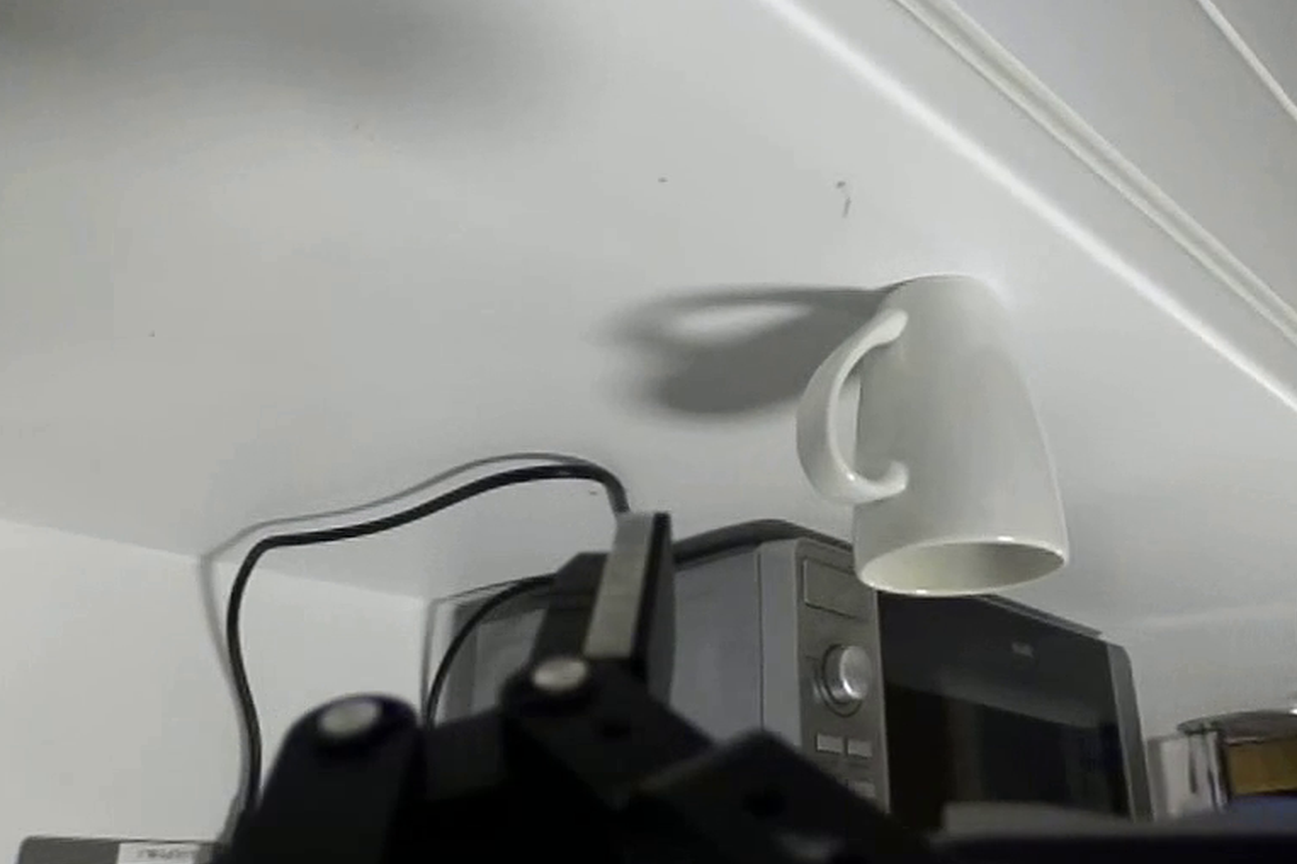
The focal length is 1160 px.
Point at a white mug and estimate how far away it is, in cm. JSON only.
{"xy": [959, 534], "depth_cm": 36.6}
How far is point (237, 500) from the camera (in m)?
0.619
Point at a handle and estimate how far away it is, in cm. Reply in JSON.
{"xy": [838, 483], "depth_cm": 36.4}
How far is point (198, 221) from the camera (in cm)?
37.5
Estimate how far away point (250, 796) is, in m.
0.696
